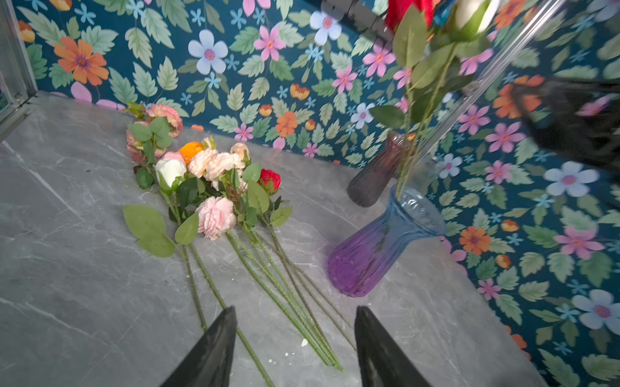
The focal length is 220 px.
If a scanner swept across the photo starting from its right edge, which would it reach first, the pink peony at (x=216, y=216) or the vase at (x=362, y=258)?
the vase
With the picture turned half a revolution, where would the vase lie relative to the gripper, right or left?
left
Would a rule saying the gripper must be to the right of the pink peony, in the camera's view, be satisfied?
yes
